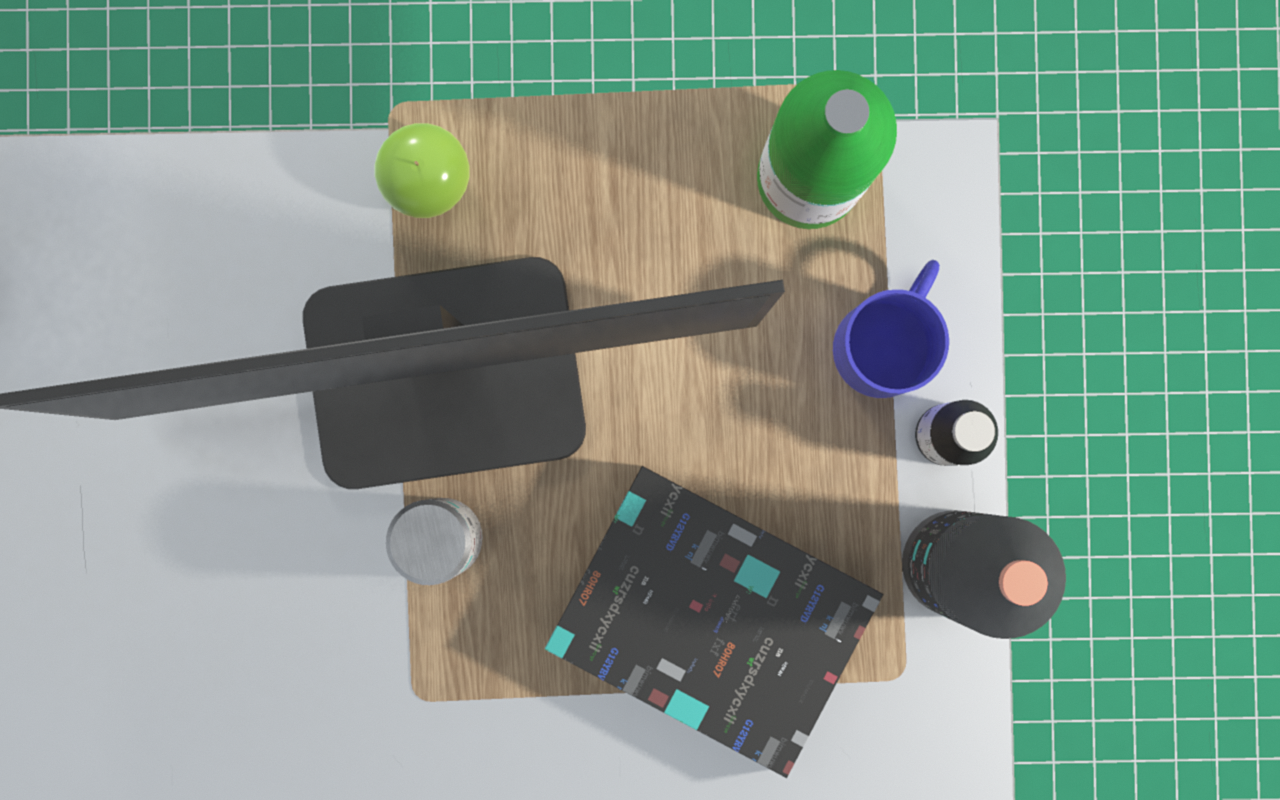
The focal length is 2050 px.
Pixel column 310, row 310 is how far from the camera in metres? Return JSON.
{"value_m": 1.70}
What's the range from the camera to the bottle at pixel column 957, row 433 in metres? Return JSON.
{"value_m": 1.56}
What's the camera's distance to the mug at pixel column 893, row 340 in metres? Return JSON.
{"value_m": 1.71}
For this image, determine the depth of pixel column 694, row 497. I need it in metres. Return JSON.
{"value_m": 1.65}
